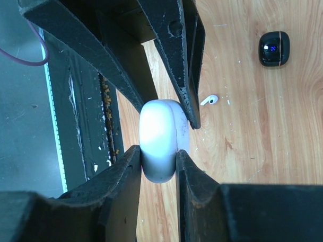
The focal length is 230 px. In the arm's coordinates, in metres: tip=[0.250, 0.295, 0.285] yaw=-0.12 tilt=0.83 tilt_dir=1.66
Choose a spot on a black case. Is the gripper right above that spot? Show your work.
Black case: at (274, 49)
Going straight down, the gripper lands at: (158, 152)
Error right in the image ≈ 0.117 m
Error up in the image ≈ 0.119 m
Image right, in the arm's axes = (cos(yaw), sin(yaw)) = (cos(-0.12), sin(-0.12)) = (0.993, -0.120)
Image up, in the arm's axes = (-sin(yaw), cos(yaw)) = (0.120, 0.993)
Move = error right · image right + error up · image up = 0.117 · (0.993, -0.120) + 0.119 · (0.120, 0.993) = (0.130, 0.104) m
New position = tip + move = (0.250, 0.295) + (0.130, 0.104) = (0.380, 0.399) m
Distance to move = √(0.130² + 0.104²) = 0.166 m
Lined up (within 0.02 m)? 0.166 ≥ 0.02, so no
